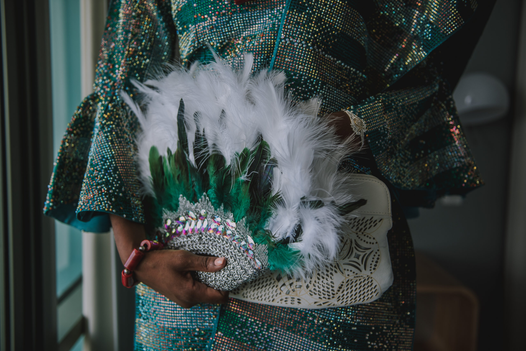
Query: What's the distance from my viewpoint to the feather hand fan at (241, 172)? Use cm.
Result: The camera is 39.7 centimeters from the feather hand fan at (241, 172).
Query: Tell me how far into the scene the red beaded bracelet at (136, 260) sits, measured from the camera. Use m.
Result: I'd say 0.462 meters.
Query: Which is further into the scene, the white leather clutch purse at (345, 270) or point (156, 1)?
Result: Probably point (156, 1).
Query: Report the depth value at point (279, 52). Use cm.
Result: 48.4 centimeters from the camera.
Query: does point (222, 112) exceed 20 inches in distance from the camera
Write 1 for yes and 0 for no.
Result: 0
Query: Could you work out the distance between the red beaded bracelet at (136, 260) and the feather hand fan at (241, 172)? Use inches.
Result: roughly 7.9 inches
